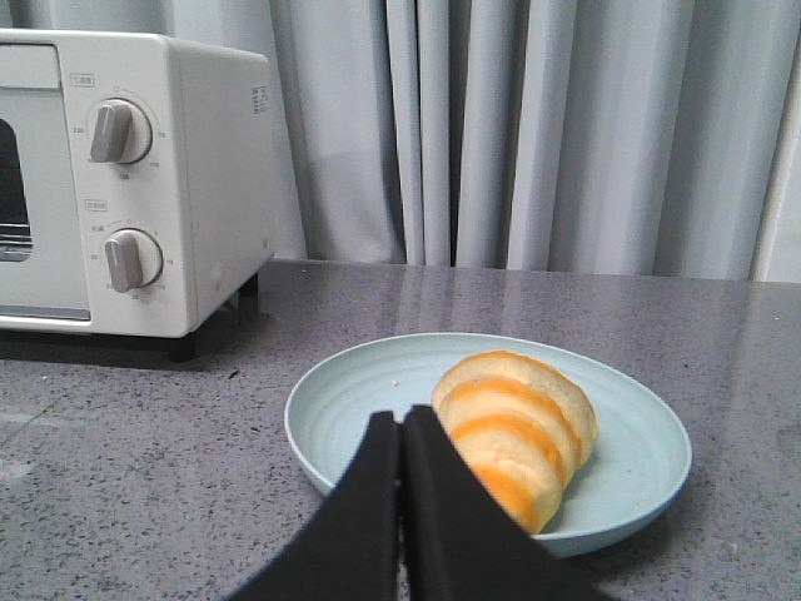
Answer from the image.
The oven located at (189, 188) is the target; the vertical direction the bread located at (520, 432) needs to travel in the image is up.
The photo shows the bread located at (520, 432), relative to the oven located at (189, 188), on the right.
